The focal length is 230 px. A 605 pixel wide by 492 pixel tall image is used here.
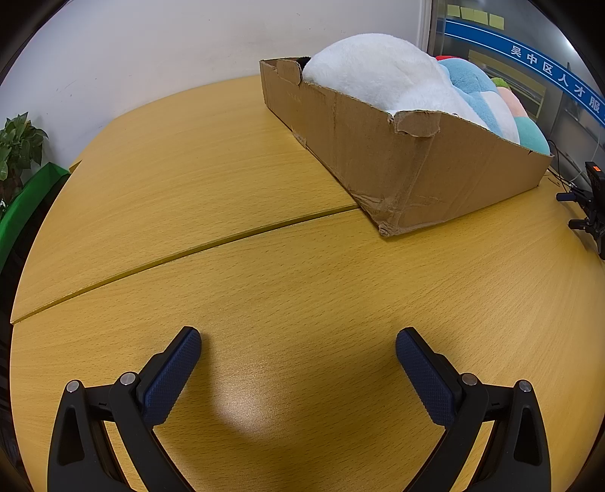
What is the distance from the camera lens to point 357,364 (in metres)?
0.112

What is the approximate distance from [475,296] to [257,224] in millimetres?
172

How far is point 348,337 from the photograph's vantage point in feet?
0.396

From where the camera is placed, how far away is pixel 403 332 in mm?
103

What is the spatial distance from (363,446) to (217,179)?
23.6cm

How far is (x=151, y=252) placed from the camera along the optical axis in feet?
0.521

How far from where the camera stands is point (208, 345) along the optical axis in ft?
0.386

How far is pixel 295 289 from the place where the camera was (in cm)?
14.1

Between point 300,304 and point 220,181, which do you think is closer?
point 300,304

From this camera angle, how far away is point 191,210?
0.605 feet

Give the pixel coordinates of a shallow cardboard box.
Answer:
[435, 178]

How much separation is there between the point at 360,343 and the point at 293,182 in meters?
0.146

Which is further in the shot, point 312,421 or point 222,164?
point 222,164

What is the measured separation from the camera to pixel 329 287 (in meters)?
0.142

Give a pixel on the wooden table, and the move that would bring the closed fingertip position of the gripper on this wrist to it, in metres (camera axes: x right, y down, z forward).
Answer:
(227, 182), offset (-0.067, -0.107, 0.073)

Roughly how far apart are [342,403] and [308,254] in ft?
0.314

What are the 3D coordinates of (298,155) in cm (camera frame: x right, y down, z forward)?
(-0.1, -11.0, 23.1)

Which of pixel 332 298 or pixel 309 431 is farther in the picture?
pixel 332 298

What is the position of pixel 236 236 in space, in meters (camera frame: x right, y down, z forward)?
(-0.045, -0.017, 0.164)
